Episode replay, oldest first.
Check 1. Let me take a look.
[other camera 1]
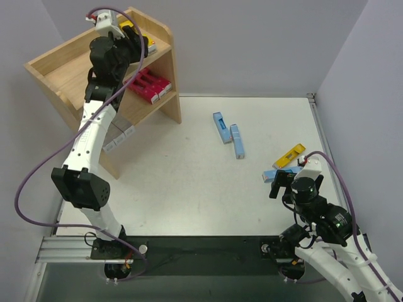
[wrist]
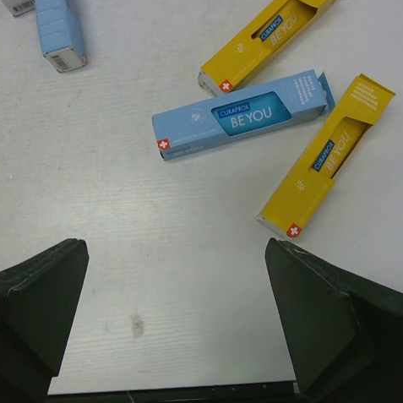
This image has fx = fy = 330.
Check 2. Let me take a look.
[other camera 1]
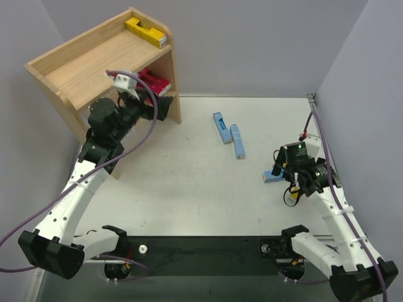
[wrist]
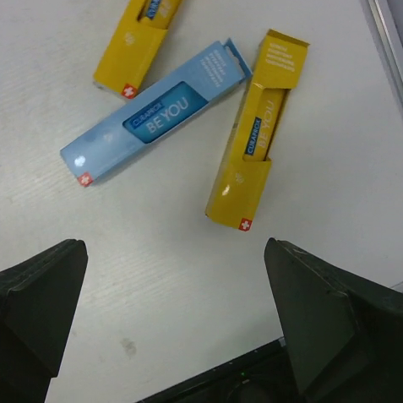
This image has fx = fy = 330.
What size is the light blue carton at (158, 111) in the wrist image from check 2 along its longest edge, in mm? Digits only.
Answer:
171
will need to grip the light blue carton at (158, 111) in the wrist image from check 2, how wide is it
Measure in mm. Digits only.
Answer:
41
